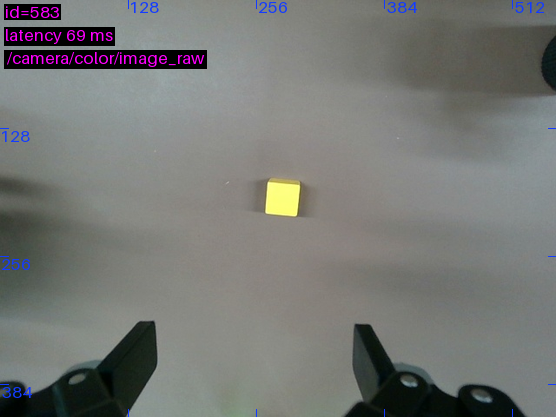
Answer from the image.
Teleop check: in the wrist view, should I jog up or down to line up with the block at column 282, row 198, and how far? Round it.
Up by 4 cm.
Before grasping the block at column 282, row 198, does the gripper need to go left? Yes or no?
No.
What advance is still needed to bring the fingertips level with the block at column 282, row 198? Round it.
36 cm.
